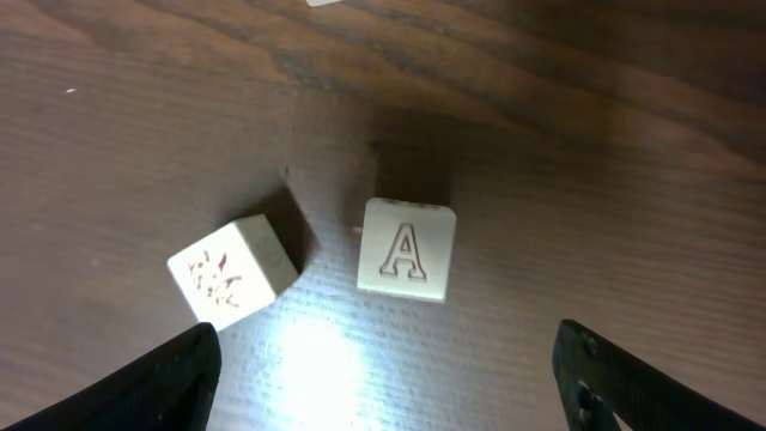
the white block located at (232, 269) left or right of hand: left
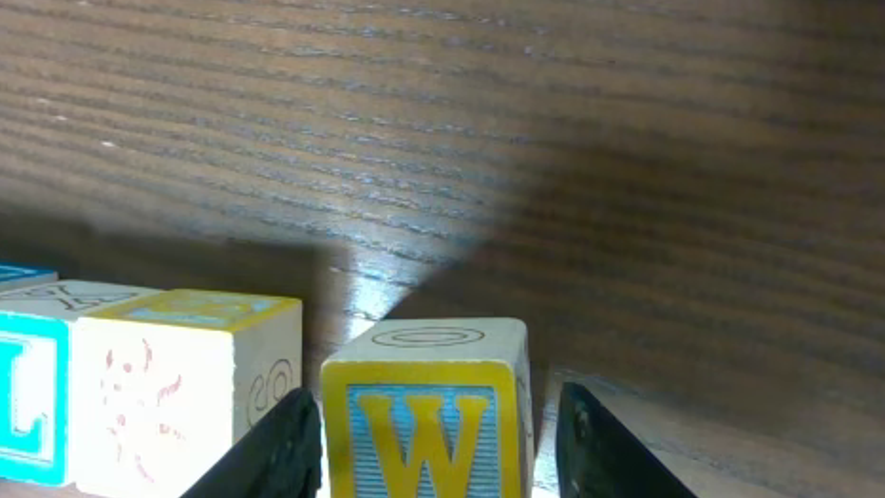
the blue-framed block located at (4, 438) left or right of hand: left
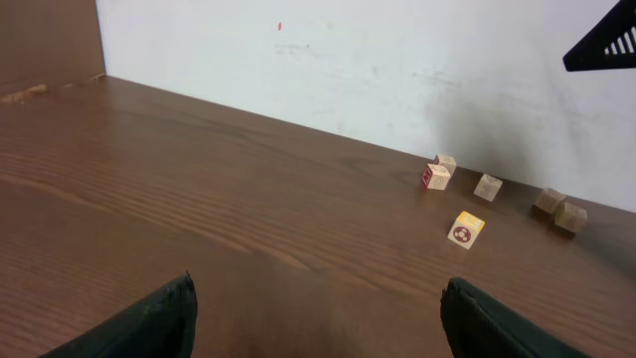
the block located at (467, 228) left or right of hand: right
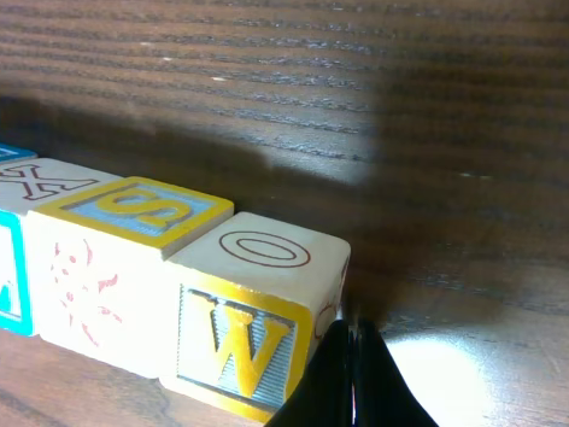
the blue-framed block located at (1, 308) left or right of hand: left
